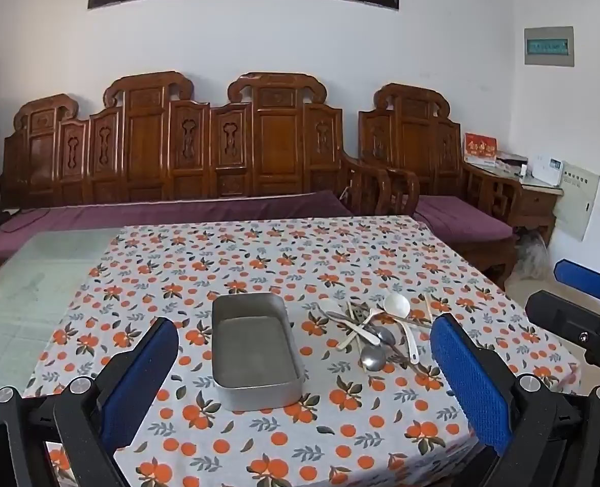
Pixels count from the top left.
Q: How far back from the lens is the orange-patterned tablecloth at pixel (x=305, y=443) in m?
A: Roughly 0.340m.
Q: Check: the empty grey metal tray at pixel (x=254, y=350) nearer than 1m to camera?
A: yes
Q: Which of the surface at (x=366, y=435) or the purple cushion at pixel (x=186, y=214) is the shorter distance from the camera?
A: The closer one is the surface at (x=366, y=435).
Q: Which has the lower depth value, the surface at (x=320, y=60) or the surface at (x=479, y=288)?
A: Pretty sure it's the surface at (x=479, y=288).
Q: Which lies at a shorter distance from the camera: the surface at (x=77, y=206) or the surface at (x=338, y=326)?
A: The surface at (x=338, y=326) is the nearer one.
